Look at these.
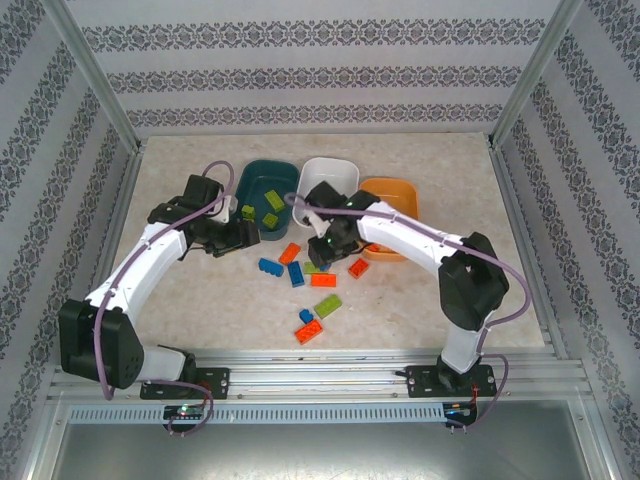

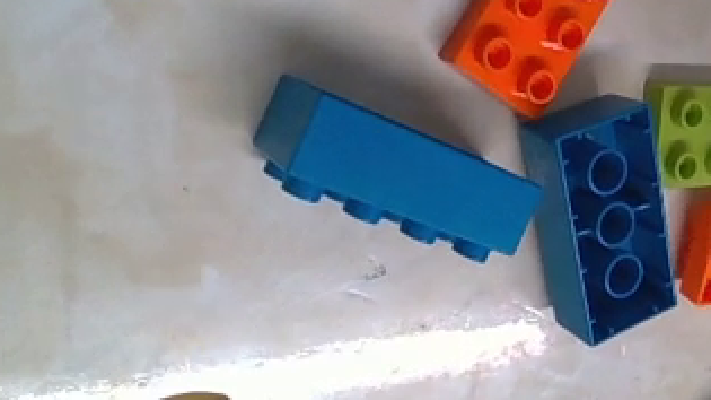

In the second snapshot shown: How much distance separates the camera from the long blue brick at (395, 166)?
20.3 cm
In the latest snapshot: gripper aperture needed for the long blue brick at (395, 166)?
2.4 cm
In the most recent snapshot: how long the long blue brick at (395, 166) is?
7.0 cm
